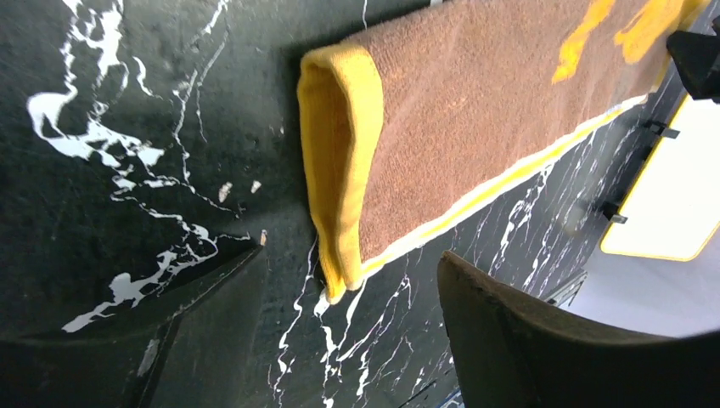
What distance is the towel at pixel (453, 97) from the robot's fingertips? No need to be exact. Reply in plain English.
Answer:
9 centimetres, roughly.
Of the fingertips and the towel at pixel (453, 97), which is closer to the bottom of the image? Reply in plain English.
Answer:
The fingertips are closer to the bottom edge than the towel at pixel (453, 97).
